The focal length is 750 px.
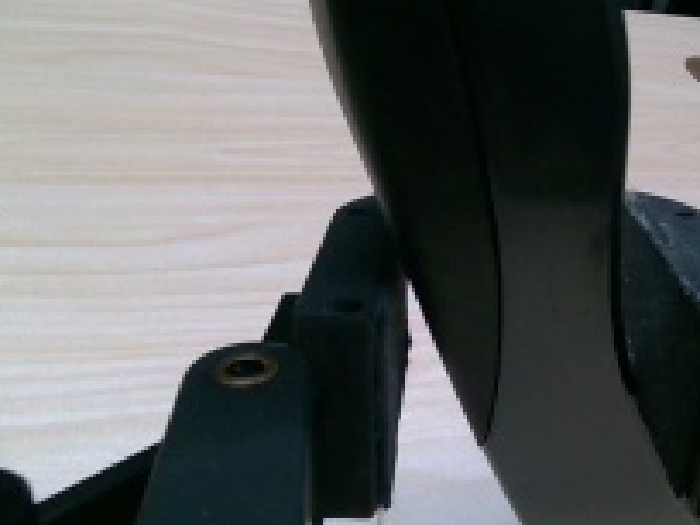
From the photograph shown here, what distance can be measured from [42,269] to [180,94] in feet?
0.402

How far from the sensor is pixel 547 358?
0.093 metres

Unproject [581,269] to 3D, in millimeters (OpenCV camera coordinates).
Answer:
(27, 1, 85)

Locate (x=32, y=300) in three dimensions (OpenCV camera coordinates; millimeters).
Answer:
(-108, 13, 277)

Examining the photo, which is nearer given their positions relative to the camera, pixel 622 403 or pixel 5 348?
pixel 622 403

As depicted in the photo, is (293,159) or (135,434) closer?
(135,434)

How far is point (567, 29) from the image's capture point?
0.071 meters

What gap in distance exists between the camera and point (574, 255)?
3.32 inches

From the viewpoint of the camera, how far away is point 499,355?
0.307ft

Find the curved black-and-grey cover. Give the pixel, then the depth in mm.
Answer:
[509,190], 80 mm

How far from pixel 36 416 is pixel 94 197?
0.102m

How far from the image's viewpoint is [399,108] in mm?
78

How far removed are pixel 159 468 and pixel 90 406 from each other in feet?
0.657

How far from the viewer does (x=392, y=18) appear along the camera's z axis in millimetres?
72

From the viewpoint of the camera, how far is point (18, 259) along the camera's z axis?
0.289 metres

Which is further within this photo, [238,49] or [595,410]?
[238,49]

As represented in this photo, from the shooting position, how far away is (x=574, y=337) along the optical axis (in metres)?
0.091

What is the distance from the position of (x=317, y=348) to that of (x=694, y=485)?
0.151ft
